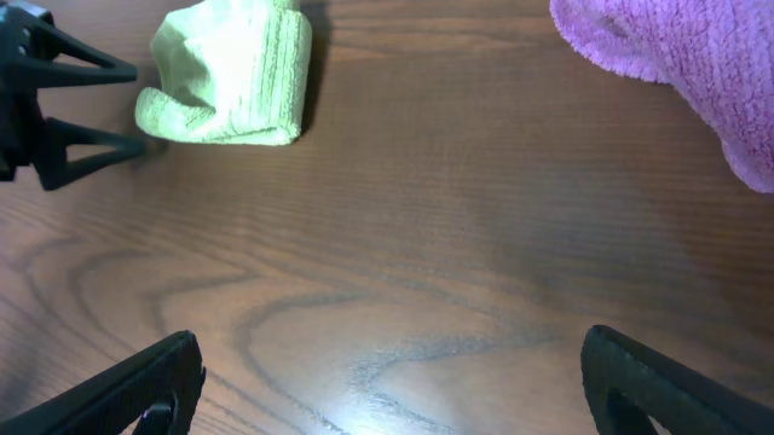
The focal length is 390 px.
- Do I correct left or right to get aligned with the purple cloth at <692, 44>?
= right
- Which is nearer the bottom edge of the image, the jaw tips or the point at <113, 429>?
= the point at <113, 429>
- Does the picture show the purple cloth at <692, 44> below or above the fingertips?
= above
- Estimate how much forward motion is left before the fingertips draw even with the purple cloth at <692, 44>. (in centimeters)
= 9.8
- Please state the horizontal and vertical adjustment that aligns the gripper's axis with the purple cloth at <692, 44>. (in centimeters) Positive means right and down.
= [12.2, -6.9]
